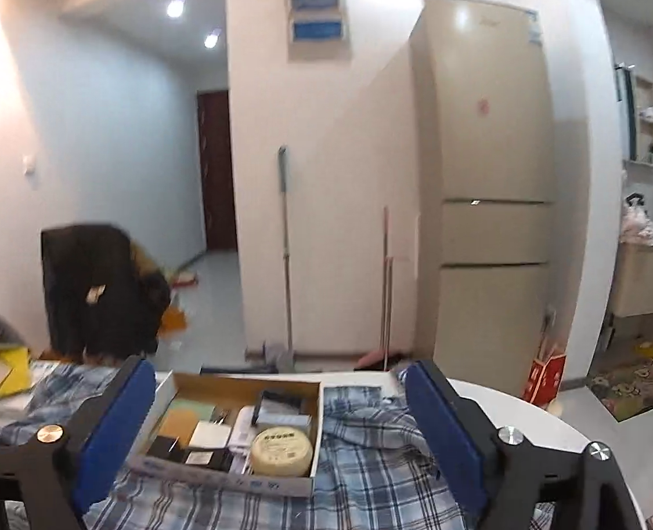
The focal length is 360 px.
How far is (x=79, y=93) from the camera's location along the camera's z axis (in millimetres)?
1918

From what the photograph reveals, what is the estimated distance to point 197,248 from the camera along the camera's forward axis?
430.4 cm

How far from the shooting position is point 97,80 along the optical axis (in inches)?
82.65

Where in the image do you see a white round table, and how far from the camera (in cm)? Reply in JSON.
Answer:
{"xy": [528, 416], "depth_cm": 45.0}

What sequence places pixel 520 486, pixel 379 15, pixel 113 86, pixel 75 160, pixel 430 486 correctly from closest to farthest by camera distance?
1. pixel 520 486
2. pixel 430 486
3. pixel 379 15
4. pixel 75 160
5. pixel 113 86

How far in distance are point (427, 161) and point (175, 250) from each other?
3.062m

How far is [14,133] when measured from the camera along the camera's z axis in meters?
1.348

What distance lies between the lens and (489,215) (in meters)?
1.270

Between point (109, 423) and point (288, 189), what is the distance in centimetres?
174.7

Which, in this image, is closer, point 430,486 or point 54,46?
point 430,486

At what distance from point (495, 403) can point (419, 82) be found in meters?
1.413

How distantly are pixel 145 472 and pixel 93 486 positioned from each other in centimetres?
37.8

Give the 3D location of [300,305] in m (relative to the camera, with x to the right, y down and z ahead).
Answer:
(-0.136, 0.217, 1.911)

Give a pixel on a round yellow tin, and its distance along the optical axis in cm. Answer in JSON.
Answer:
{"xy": [281, 450], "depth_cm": 35.8}

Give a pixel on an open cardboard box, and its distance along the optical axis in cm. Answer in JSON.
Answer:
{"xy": [220, 476], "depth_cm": 33.1}

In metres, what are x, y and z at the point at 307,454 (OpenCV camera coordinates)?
(-0.016, 0.209, 0.354)

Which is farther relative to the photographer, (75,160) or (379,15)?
(75,160)

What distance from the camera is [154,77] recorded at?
3020 millimetres

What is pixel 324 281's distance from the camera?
6.140 ft

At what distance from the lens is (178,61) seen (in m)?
3.480
